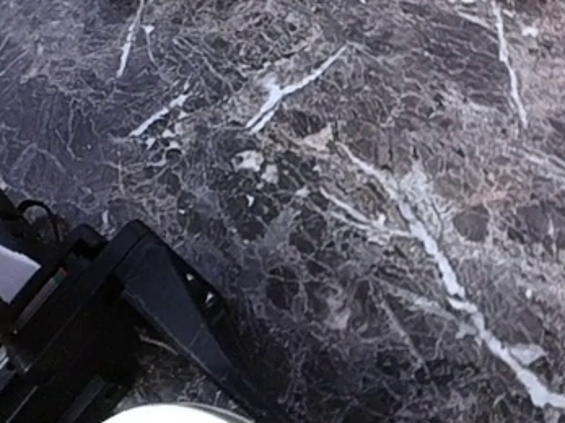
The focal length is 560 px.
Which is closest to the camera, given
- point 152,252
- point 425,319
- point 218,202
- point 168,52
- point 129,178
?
point 152,252

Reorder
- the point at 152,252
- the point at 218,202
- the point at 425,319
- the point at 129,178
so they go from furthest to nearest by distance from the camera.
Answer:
the point at 129,178 → the point at 218,202 → the point at 425,319 → the point at 152,252

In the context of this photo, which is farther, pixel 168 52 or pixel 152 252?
pixel 168 52

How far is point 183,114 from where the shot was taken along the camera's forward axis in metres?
0.302

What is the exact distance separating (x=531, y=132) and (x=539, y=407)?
0.402ft

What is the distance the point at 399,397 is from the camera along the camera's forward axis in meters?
0.199

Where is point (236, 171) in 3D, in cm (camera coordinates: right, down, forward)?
(-2.2, -1.9, 27.2)

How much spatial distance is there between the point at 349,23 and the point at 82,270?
0.657 feet

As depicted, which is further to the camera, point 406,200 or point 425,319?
point 406,200

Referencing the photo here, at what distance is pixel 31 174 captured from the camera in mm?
318

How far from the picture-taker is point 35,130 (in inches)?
13.32

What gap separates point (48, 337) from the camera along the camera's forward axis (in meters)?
0.182

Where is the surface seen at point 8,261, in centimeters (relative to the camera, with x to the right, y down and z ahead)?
(-9.3, 1.7, 17.4)

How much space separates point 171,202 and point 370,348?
12.4 cm

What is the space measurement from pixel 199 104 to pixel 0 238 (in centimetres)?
13.5

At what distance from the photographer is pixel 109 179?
29.5 cm

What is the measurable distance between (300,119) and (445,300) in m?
0.117

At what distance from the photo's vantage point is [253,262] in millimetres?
245

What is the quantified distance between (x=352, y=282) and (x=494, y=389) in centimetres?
7.2

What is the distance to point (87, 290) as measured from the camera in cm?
18.3

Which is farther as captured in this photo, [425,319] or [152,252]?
[425,319]

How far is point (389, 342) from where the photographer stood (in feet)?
0.691

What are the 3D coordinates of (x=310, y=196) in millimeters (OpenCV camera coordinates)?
(13, -7, 253)
